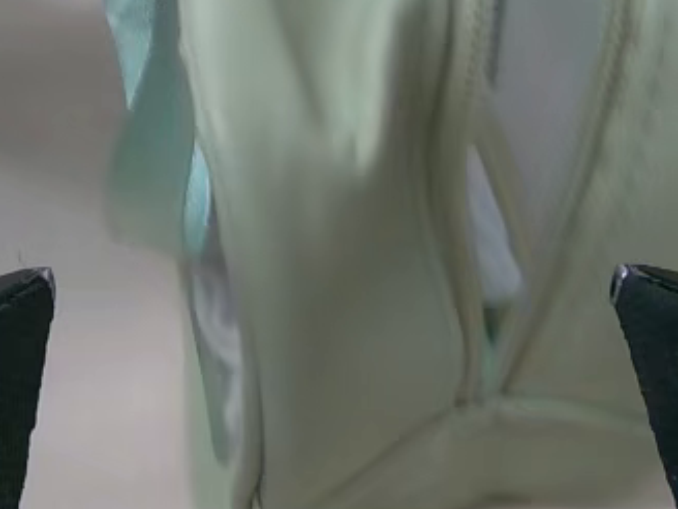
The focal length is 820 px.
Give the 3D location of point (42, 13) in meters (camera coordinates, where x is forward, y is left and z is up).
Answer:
(0.317, 0.121, 0.098)

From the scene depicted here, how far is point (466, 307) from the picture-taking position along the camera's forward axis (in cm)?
13.5

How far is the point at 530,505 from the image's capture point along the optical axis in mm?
226

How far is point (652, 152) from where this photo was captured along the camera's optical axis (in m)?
0.108

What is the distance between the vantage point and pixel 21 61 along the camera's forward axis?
30.2 cm

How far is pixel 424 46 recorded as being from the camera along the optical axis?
101 mm

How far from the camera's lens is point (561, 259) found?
115 millimetres

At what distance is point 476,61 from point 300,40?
2.2cm

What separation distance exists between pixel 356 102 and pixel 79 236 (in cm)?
18.5

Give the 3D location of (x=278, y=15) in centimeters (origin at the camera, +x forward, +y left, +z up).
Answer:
(9.1, 0.7, 2.7)

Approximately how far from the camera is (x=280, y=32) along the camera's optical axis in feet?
0.297

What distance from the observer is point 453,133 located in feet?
0.348

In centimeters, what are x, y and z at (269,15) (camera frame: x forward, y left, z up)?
(9.5, 0.8, 2.8)

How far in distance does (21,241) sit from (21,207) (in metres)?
0.014

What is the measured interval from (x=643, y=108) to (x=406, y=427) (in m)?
0.072

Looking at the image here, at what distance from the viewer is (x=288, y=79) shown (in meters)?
0.099
